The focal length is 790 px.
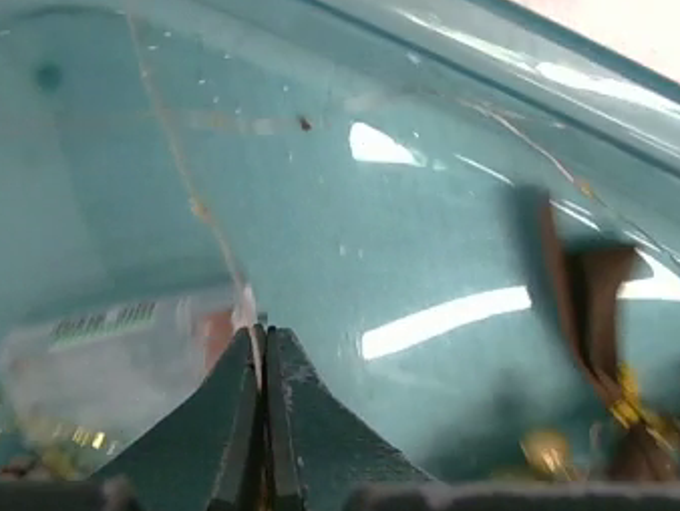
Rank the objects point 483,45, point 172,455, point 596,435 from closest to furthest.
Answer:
1. point 172,455
2. point 483,45
3. point 596,435

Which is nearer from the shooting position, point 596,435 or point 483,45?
point 483,45

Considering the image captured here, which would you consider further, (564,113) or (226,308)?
(226,308)

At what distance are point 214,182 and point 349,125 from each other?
42 mm

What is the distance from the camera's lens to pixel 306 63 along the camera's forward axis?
0.22 m

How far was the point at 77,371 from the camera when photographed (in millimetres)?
224

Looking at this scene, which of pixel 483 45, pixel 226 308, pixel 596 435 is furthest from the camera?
pixel 596 435

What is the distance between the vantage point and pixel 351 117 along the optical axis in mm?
224

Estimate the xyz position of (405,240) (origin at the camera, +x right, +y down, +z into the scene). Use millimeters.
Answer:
(19, -4, 237)

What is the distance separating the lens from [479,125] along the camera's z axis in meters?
0.23

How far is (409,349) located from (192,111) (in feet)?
0.32

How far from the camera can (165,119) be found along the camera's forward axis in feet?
0.73

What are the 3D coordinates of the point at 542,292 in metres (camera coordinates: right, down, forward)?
(0.061, 0.011, 0.245)

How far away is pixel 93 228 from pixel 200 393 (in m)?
0.14

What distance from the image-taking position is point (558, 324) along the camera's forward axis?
0.25 meters

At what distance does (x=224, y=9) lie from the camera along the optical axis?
213mm

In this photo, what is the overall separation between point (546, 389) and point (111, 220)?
0.14 m

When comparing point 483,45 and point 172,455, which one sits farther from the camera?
point 483,45

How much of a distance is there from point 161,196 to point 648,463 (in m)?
0.16

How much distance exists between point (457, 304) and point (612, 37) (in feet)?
0.29

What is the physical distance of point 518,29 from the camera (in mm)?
140

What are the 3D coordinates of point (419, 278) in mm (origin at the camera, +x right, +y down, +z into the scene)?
(24, 7, 241)

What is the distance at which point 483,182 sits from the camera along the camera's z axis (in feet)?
0.76
